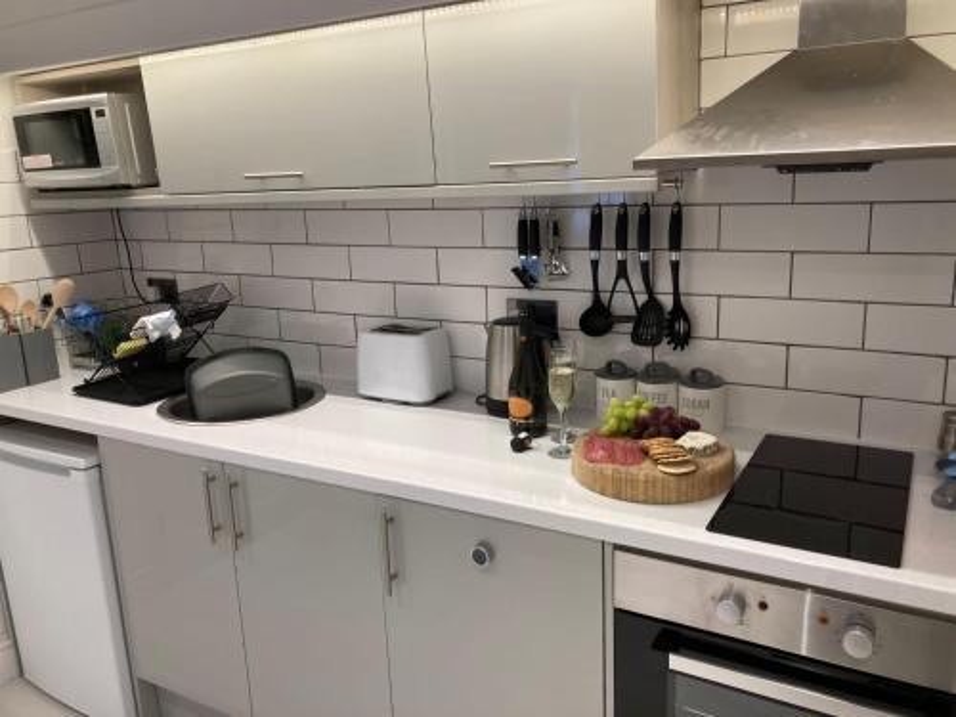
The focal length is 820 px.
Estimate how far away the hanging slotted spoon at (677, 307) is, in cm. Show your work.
Opposite edges: (679, 201), (678, 349)
Physical size across the line of sight ~ 34.0 cm
Size in pixels = sqrt((679 - 678)**2 + (349 - 201)**2) = 148 px
Depth = focal length * physical size / size in pixels = 820 * 34.0 / 148 = 188.4 cm
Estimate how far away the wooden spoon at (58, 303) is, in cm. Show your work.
Opposite edges: (65, 277), (49, 327)
Physical size across the line of sight ~ 16.3 cm
Size in pixels = sqrt((65 - 49)**2 + (327 - 277)**2) = 52 px
Depth = focal length * physical size / size in pixels = 820 * 16.3 / 52 = 257.0 cm
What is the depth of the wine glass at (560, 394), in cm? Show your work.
Opposite edges: (563, 344), (560, 458)
Physical size across the line of sight ~ 24.6 cm
Size in pixels = sqrt((563 - 560)**2 + (458 - 344)**2) = 114 px
Depth = focal length * physical size / size in pixels = 820 * 24.6 / 114 = 176.9 cm
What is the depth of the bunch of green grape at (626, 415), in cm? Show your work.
Opposite edges: (602, 433), (641, 396)
Physical size across the line of sight ~ 11.0 cm
Size in pixels = sqrt((641 - 602)**2 + (433 - 396)**2) = 54 px
Depth = focal length * physical size / size in pixels = 820 * 11.0 / 54 = 167.0 cm
